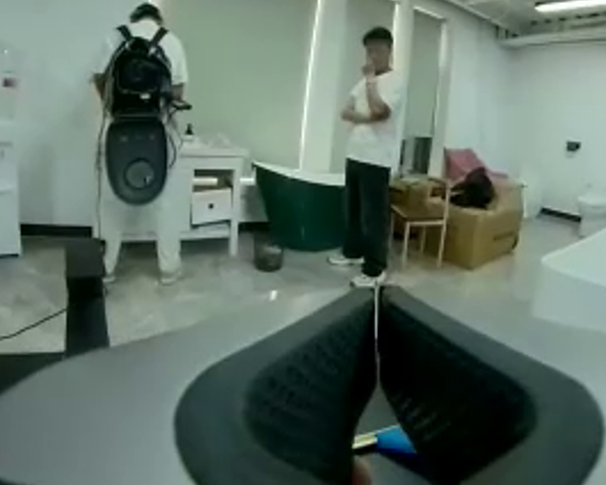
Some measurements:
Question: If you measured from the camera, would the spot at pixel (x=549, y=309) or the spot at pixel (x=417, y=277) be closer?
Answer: The spot at pixel (x=549, y=309)

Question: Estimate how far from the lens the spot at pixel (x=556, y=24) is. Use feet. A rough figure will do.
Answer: Approximately 12 feet

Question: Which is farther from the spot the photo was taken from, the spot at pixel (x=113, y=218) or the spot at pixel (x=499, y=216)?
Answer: The spot at pixel (x=499, y=216)

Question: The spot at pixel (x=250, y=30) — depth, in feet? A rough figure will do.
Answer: Approximately 10 feet

